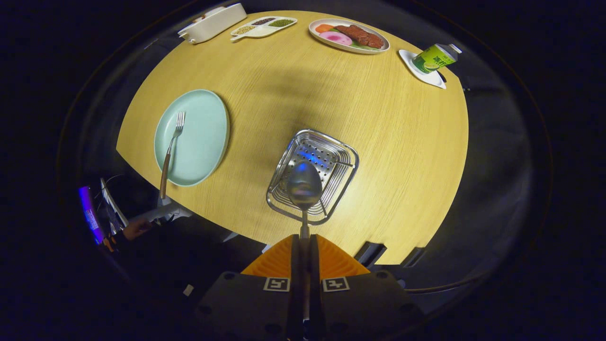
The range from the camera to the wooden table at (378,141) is 25.2cm.
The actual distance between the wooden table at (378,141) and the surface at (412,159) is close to 8.7cm.
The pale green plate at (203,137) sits 24.4cm from the camera.
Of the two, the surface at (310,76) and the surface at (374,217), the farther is the surface at (374,217).
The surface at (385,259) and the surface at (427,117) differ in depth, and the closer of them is the surface at (427,117).
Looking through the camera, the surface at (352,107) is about 24.3cm away.
